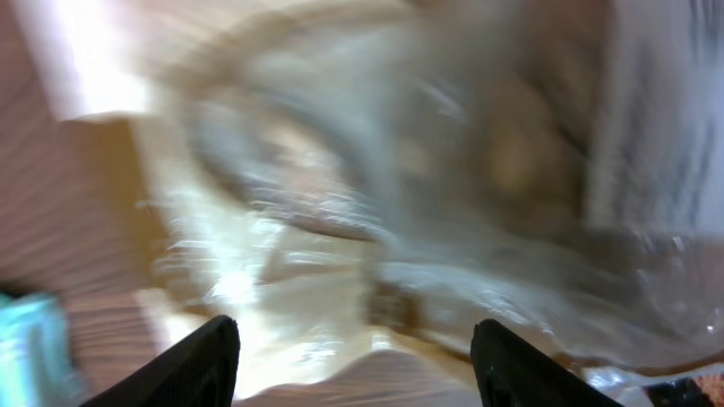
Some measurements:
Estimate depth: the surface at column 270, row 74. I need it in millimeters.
About 119 millimeters.
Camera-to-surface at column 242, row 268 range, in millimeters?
About 154 millimeters.
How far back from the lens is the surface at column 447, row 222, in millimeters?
About 121 millimeters.
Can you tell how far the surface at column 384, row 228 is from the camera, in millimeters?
About 128 millimeters.
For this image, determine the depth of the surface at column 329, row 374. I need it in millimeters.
About 163 millimeters.
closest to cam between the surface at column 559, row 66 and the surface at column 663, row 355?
The surface at column 559, row 66.
